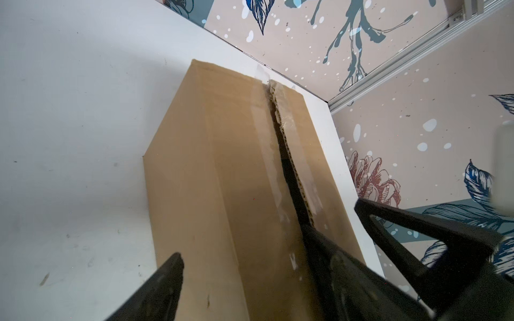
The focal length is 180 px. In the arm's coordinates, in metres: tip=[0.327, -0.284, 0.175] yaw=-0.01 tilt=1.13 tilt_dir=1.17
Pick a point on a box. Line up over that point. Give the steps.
Box: pixel (223, 217)
Going straight down, the gripper lands at: (253, 260)
Gap right in the picture ≈ -0.017 m
Gap up in the picture ≈ 0.019 m
Picture right, in the arm's axes = (cos(yaw), sin(yaw)) = (cos(-0.01), sin(-0.01)) = (1.000, -0.010)
Picture up, in the arm's axes = (-sin(yaw), cos(yaw)) = (0.010, 1.000)
Move = gap right × picture right + gap up × picture up = -0.017 × (1.000, -0.010) + 0.019 × (0.010, 1.000) = (-0.017, 0.019) m
Goal = tip + move = (0.327, -0.284) + (-0.017, 0.019) = (0.310, -0.265) m
Distance to move = √((-0.017)² + 0.019²) = 0.025 m
Lined up already (within 0.02 m)? 0.025 ≥ 0.02, so no
